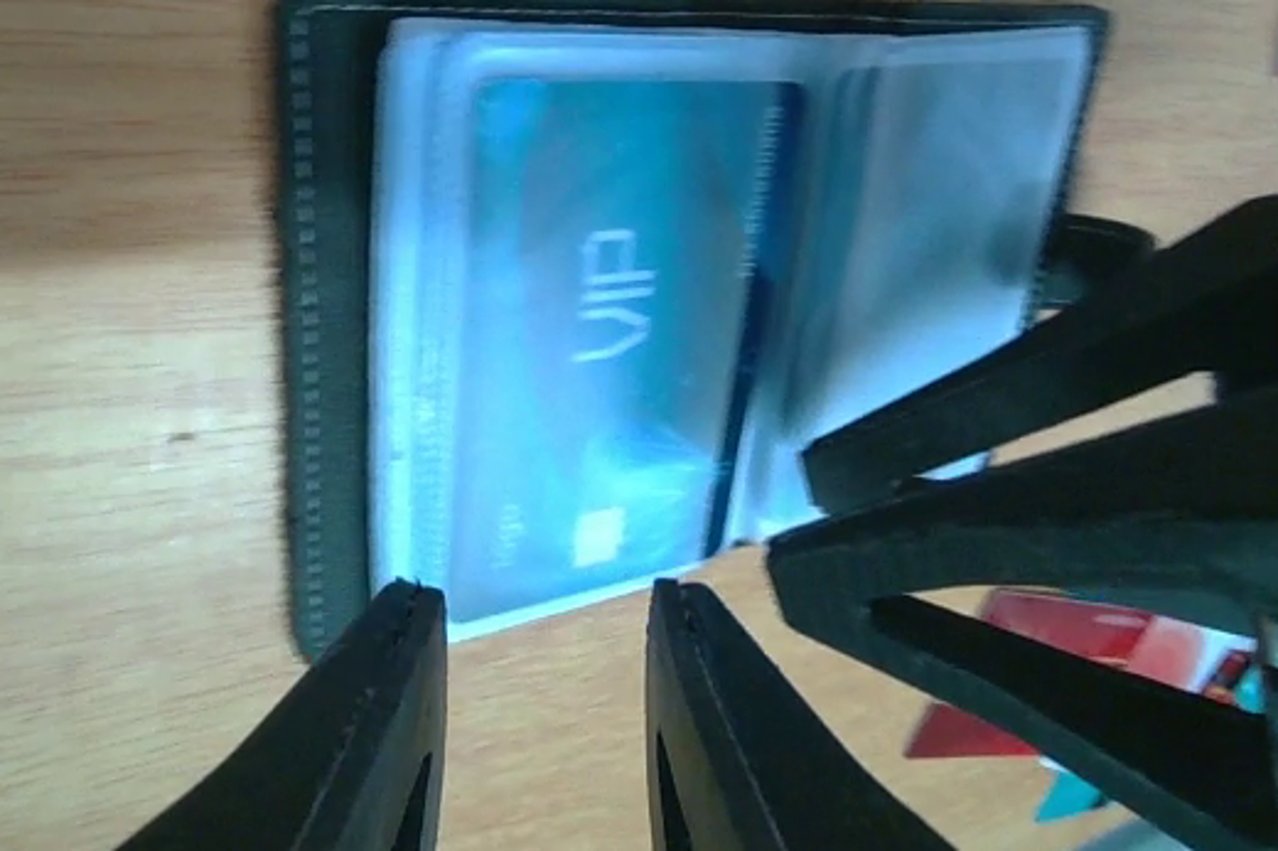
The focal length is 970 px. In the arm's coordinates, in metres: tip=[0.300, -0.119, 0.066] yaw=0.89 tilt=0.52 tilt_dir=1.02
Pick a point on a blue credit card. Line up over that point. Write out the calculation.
Blue credit card: at (623, 195)
Where the gripper would land: (381, 425)
Error right in the picture ≈ 0.037 m
Error up in the picture ≈ 0.029 m
Picture right, in the arm's axes = (cos(yaw), sin(yaw)) = (cos(0.89), sin(0.89)) = (0.629, 0.777)
Picture up, in the arm's axes = (-sin(yaw), cos(yaw)) = (-0.777, 0.629)
Move = error right × picture right + error up × picture up = 0.037 × (0.629, 0.777) + 0.029 × (-0.777, 0.629) = (0.001, 0.047) m
Goal = tip + move = (0.300, -0.119) + (0.001, 0.047) = (0.301, -0.072) m
Distance to move = √(0.001² + 0.047²) = 0.047 m
Already lined up (within 0.02 m)? 0.047 ≥ 0.02, so no
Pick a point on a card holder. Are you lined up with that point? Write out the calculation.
Card holder: at (846, 89)
Where the gripper would land: (381, 425)
Error right in the picture ≈ 0.077 m
Error up in the picture ≈ 0.040 m
Picture right, in the arm's axes = (cos(yaw), sin(yaw)) = (cos(0.89), sin(0.89)) = (0.629, 0.777)
Picture up, in the arm's axes = (-sin(yaw), cos(yaw)) = (-0.777, 0.629)
Move = error right × picture right + error up × picture up = 0.077 × (0.629, 0.777) + 0.040 × (-0.777, 0.629) = (0.017, 0.085) m
Goal = tip + move = (0.300, -0.119) + (0.017, 0.085) = (0.317, -0.034) m
Distance to move = √(0.017² + 0.085²) = 0.087 m
Lined up (within 0.02 m)? 0.087 ≥ 0.02, so no
